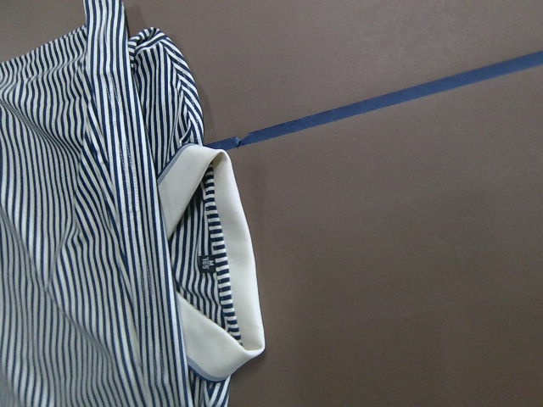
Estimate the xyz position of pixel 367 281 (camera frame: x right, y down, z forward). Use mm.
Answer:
(68, 57, 278)

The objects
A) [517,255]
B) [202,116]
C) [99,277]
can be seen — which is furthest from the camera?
[202,116]

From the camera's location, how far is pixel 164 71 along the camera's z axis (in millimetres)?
315

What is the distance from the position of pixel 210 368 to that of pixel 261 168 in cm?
15.0

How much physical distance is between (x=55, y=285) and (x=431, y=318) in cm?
27.8

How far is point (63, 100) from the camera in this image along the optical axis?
32.2 cm

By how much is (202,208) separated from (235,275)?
0.185ft

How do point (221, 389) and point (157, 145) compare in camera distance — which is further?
point (157, 145)

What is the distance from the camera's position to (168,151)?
308 millimetres

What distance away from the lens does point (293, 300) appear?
28.4 centimetres

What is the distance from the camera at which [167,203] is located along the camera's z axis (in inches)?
11.79

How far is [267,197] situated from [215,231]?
0.151ft

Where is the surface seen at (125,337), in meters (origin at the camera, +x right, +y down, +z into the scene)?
(-0.105, 0.096, 0.280)

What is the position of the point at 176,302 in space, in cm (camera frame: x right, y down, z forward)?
(-6.9, 7.2, 28.4)

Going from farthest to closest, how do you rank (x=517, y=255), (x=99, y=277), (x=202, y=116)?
(x=202, y=116) > (x=99, y=277) > (x=517, y=255)

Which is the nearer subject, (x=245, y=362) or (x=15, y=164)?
(x=245, y=362)

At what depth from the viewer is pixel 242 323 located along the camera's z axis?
0.929 feet

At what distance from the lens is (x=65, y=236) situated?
308 millimetres

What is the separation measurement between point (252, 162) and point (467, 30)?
190mm

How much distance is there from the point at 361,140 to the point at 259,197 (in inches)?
3.44

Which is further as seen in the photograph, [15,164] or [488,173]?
[15,164]

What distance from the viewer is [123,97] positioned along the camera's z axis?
306mm

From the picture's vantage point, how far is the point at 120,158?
0.30 metres
